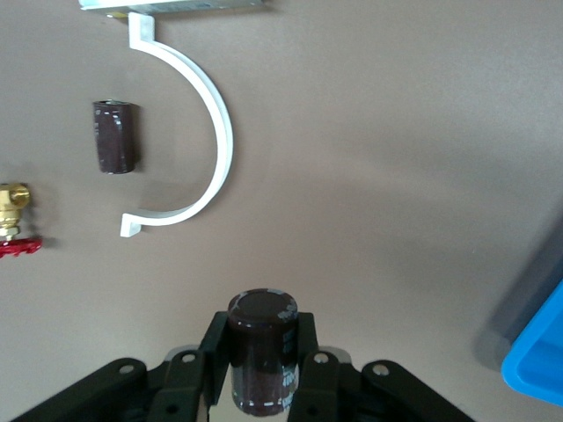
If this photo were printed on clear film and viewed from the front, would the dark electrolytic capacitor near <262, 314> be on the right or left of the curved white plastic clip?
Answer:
Right
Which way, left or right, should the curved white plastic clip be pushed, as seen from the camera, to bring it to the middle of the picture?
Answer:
Right
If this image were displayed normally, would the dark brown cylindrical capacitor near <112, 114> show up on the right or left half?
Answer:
Left
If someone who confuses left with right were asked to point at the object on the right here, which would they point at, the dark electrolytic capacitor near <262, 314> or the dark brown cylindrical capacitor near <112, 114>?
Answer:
The dark brown cylindrical capacitor
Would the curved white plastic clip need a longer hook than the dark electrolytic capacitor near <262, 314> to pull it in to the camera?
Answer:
Yes
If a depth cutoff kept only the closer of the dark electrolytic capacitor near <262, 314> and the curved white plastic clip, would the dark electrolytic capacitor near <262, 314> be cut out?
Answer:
No
